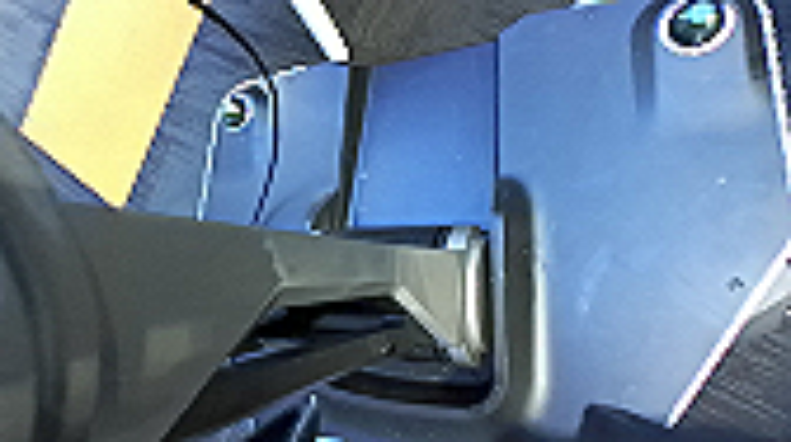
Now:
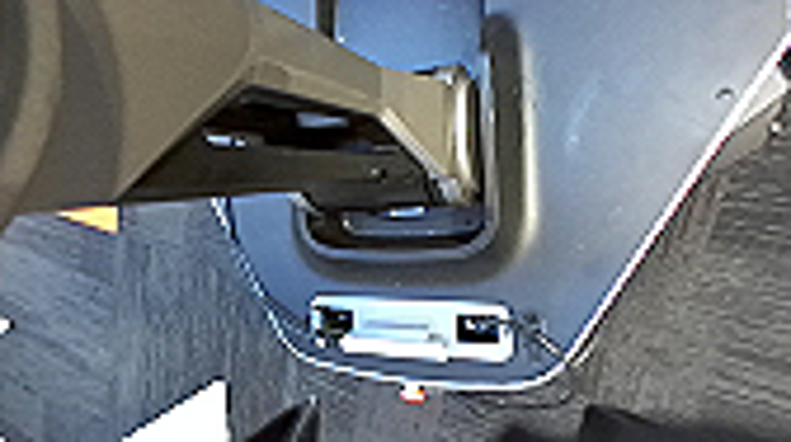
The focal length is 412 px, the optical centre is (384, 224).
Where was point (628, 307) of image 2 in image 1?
out of view
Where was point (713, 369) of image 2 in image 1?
out of view
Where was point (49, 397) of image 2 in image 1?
out of view
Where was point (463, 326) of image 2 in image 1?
out of view
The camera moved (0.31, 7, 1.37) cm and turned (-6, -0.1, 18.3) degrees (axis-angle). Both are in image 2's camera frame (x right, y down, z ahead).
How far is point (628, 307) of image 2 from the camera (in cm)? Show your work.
In image 1: out of view, so can't triangulate
Estimated depth ≈ 61.3 cm
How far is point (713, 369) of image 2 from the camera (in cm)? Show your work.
In image 1: out of view, so can't triangulate
Estimated depth ≈ 58.0 cm
